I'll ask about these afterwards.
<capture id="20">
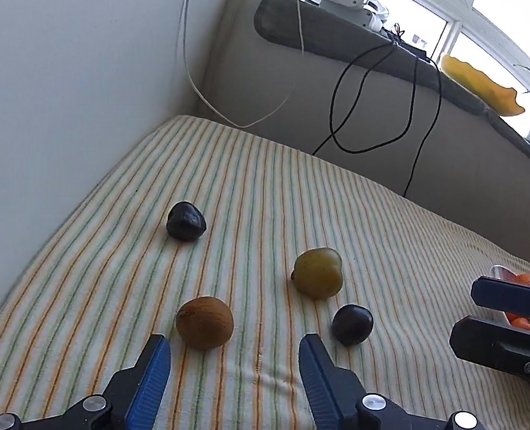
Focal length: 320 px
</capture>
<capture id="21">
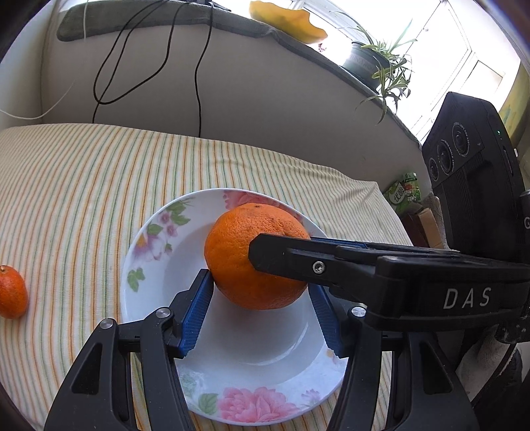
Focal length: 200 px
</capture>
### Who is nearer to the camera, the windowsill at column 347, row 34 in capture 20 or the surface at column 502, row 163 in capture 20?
the windowsill at column 347, row 34 in capture 20

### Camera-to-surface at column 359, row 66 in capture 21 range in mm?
about 363 mm

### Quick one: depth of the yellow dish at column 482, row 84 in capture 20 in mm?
about 460 mm

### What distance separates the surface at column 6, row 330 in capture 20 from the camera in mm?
about 106 mm

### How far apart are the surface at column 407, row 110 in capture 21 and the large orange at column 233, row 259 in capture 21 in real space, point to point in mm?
about 2047 mm

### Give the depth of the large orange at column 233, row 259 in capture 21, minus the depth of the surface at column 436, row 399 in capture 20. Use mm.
-53 mm

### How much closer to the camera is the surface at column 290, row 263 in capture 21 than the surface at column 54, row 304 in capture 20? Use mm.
50 mm

